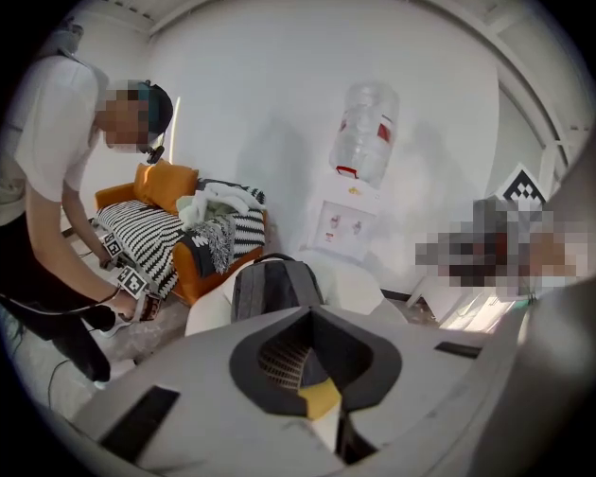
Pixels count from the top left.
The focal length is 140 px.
From where this photo was taken, how far away is the spot at <274, 290> in cm? Write numbers in words.
Answer: Forty-four centimetres.
Work out how far the surface at <216, 152> is from the camera's viewpoint. In cm, please. Write numbers in words.
Answer: Eighty-nine centimetres.
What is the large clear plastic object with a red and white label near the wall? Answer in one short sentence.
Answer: It is a large water bottle.
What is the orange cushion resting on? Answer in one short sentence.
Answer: The orange cushion is resting on the sofa.
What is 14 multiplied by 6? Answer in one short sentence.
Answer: 14 multiplied by 6 is 84.
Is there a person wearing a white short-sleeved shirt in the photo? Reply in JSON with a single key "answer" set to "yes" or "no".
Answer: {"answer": "yes"}
